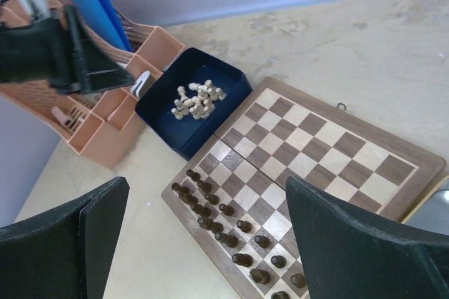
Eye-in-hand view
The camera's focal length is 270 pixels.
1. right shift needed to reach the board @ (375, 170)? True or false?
true
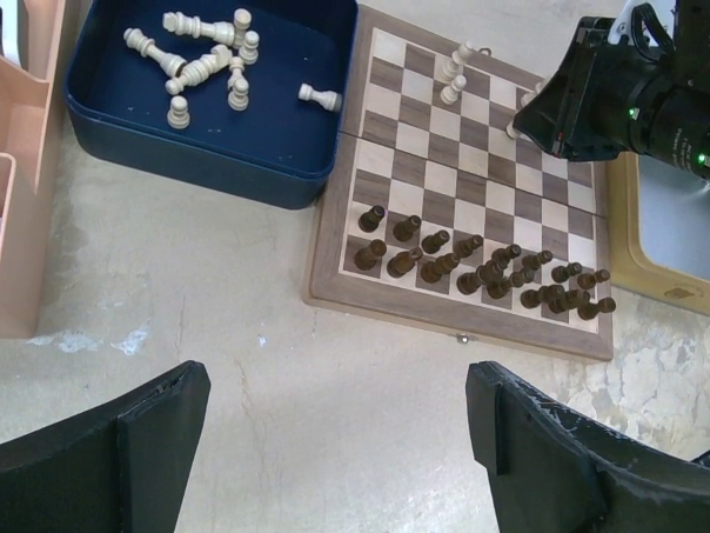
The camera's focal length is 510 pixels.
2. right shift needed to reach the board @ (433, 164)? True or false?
true
